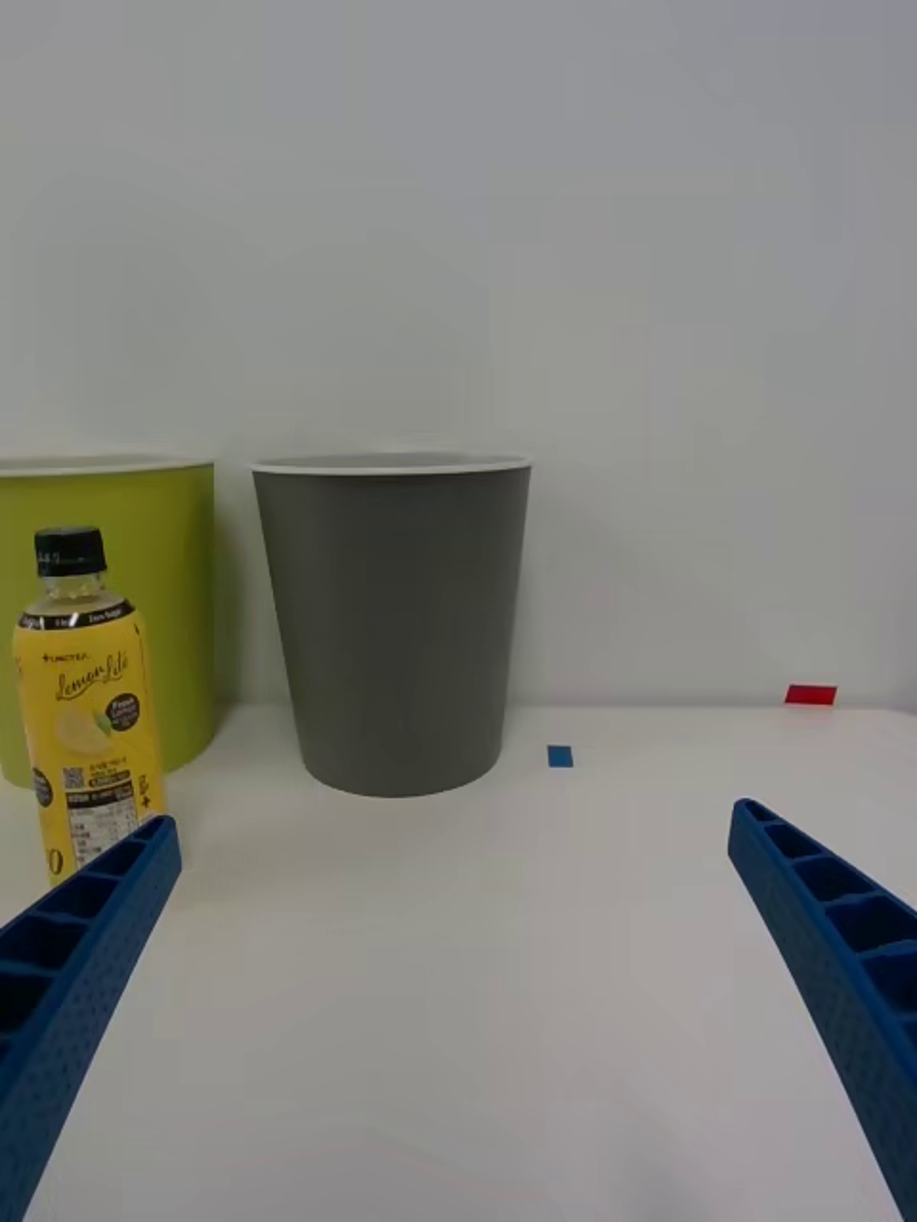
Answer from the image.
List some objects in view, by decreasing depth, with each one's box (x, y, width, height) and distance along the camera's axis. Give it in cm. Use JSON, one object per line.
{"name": "lime green bin", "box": [0, 454, 214, 331], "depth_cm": 49.6}
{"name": "dark gray bin", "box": [254, 453, 277, 343], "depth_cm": 47.4}
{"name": "yellow lemon drink bottle", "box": [13, 527, 153, 357], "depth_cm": 35.9}

